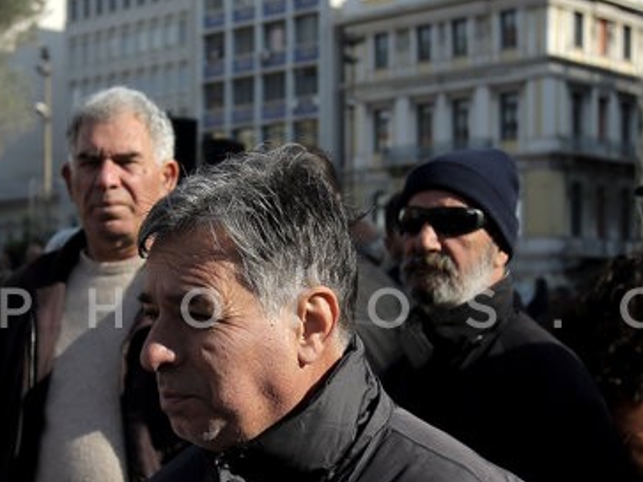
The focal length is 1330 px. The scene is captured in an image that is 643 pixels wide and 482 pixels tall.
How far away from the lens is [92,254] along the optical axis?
357 cm

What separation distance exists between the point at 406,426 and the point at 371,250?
4.09m

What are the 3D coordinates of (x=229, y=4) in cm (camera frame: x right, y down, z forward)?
(-502, -1282, 7271)

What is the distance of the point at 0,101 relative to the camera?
41569mm

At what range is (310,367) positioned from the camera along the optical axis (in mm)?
1976

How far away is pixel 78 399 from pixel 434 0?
59.5 m

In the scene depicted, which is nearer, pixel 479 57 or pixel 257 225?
pixel 257 225

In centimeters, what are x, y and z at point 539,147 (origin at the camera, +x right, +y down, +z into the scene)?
(932, -396, 5728)

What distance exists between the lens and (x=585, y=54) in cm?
5925

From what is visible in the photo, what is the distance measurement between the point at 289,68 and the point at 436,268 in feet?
214

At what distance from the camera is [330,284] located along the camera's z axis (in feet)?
6.54

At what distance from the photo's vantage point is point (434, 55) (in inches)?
2439

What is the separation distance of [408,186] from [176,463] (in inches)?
69.3

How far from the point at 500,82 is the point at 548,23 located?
3425 millimetres

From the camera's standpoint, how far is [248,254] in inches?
75.9

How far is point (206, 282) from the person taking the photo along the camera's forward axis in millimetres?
1932

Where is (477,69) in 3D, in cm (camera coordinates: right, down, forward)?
(696, -761, 5990)

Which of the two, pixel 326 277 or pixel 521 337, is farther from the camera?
pixel 521 337

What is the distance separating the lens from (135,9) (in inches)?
3130

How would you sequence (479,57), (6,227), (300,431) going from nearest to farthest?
(300,431) < (479,57) < (6,227)

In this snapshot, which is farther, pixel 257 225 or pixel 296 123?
pixel 296 123

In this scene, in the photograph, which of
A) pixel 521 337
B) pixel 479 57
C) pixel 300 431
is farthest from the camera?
pixel 479 57

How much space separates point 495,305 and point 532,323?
0.35 feet
